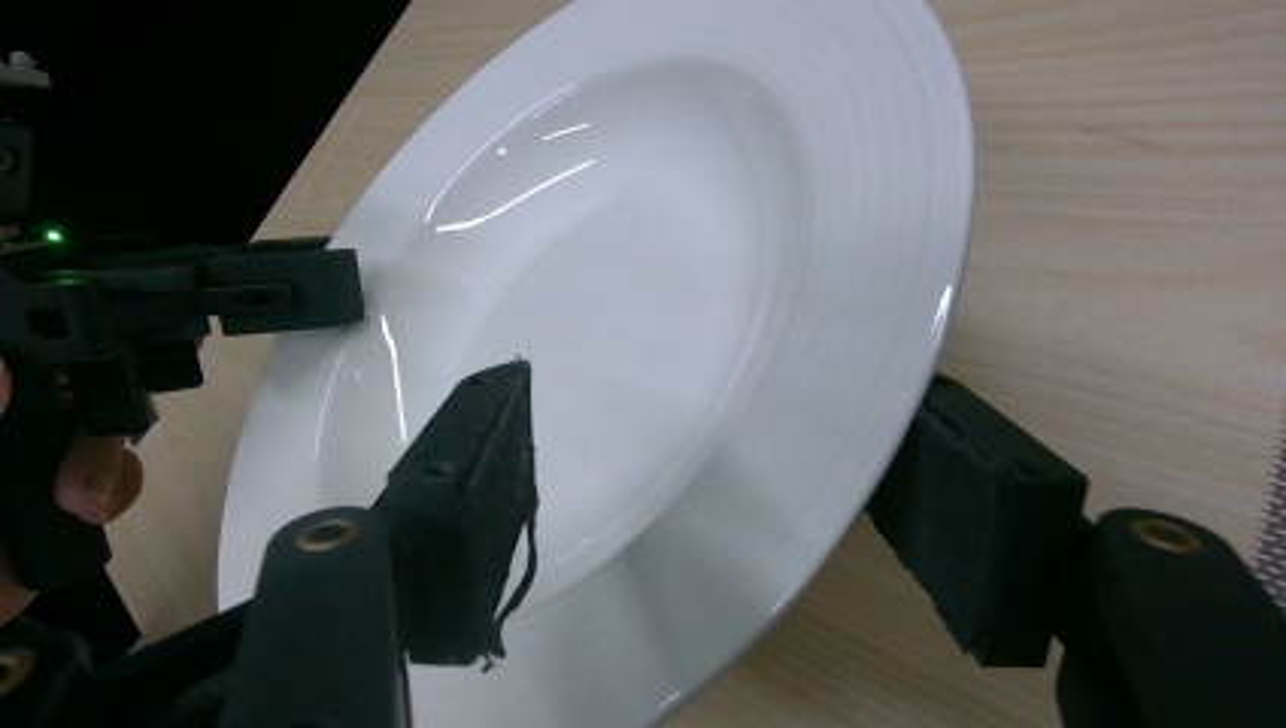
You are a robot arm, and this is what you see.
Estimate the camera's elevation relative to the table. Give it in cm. 17 cm
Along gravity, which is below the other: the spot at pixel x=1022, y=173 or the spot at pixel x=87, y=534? the spot at pixel x=1022, y=173
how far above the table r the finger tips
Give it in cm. 8 cm
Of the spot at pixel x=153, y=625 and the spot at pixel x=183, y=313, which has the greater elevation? the spot at pixel x=183, y=313
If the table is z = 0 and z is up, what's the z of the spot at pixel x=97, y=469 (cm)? 8 cm
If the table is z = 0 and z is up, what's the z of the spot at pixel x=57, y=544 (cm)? 8 cm
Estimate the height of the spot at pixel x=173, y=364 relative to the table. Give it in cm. 8 cm
